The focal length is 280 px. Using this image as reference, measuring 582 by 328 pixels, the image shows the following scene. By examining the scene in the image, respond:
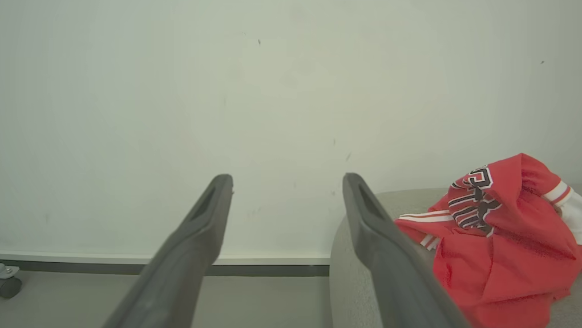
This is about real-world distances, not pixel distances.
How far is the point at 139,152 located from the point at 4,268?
0.517 m

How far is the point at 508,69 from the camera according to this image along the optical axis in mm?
510

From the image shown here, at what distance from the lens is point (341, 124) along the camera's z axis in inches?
22.53

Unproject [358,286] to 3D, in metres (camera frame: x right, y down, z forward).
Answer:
(0.087, 0.158, 0.347)

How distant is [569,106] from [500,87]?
15.8 cm

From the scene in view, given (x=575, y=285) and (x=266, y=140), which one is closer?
(x=575, y=285)

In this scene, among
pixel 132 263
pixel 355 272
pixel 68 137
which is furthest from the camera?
pixel 132 263

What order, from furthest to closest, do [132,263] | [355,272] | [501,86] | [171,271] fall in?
[132,263] → [501,86] → [355,272] → [171,271]

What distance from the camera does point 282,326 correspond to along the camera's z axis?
59.4 centimetres

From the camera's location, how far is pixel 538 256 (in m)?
0.221

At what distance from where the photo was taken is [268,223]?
0.667 metres

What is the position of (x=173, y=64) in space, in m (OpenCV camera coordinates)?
(-0.230, -0.196, 0.551)

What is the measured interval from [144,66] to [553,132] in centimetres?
84.9

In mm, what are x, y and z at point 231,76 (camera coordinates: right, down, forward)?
(-117, -172, 553)

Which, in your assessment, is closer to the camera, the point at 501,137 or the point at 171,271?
the point at 171,271

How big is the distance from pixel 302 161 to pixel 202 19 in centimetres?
33.4

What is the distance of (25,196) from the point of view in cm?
68.1

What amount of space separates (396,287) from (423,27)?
0.557 metres

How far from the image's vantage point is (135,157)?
0.627 meters

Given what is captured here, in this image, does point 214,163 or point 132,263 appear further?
point 132,263

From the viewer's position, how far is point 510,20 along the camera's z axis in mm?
481

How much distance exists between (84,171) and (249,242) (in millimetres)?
422

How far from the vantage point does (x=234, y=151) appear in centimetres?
60.7
